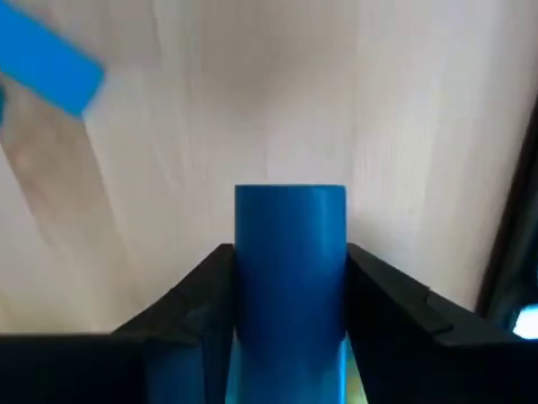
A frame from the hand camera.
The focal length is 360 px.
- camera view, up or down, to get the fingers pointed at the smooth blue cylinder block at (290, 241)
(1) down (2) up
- (2)
